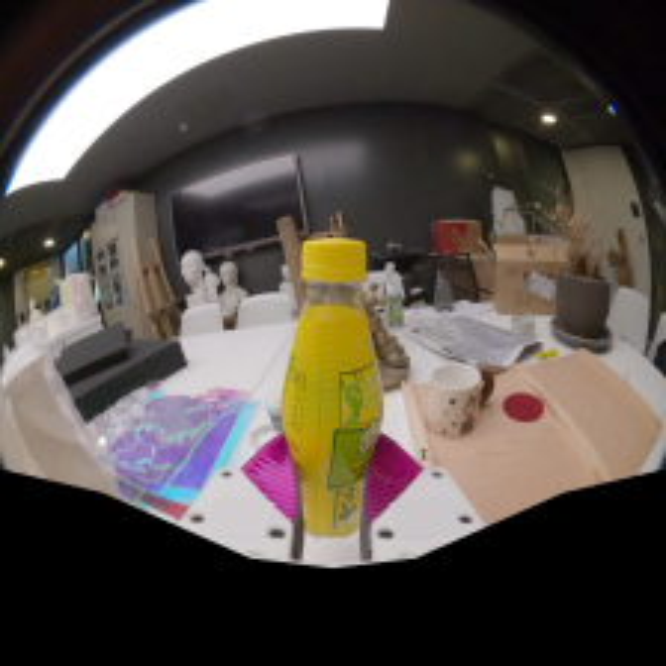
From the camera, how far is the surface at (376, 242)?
7.8 ft

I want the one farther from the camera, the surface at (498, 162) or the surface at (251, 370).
The surface at (498, 162)

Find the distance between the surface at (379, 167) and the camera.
7.1 ft

